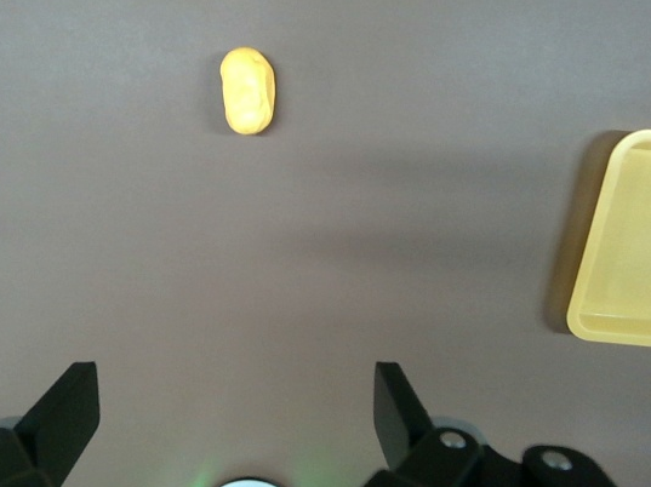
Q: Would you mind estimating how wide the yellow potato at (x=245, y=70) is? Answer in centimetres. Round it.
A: That'd be about 5cm.
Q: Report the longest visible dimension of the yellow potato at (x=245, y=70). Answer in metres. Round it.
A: Maybe 0.09m.
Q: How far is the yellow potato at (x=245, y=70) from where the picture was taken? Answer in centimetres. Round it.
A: About 49cm.
